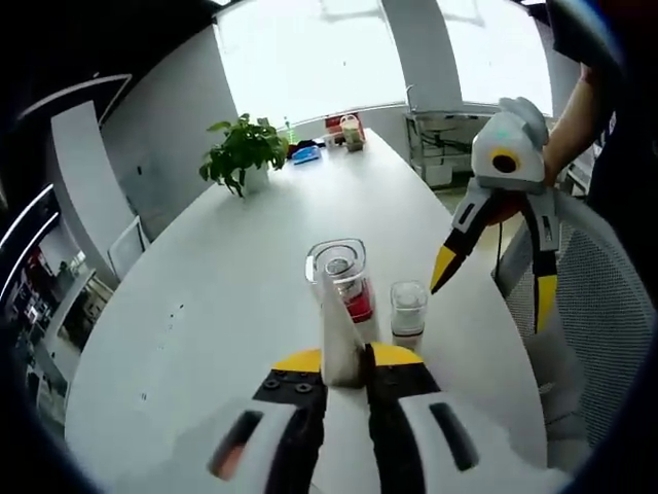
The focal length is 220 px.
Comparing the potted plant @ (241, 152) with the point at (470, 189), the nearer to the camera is the point at (470, 189).
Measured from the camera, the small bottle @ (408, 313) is 15.0 centimetres away.
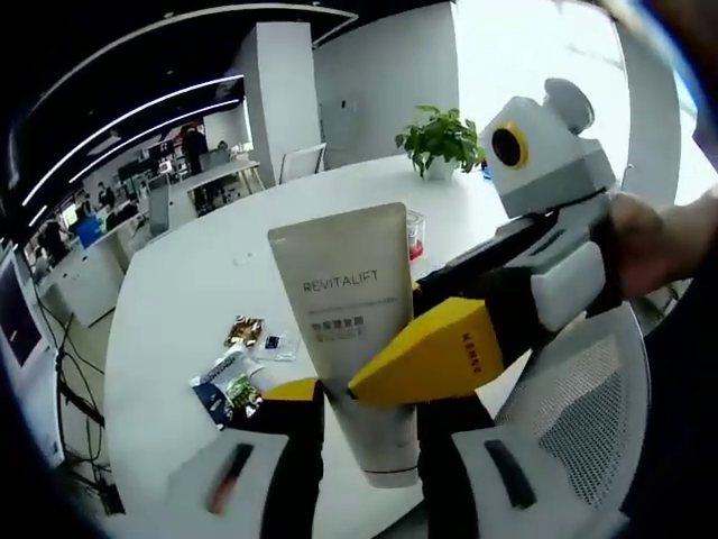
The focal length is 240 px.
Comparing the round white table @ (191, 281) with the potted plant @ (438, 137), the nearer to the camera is the round white table.
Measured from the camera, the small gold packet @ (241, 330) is 35.7 centimetres away.
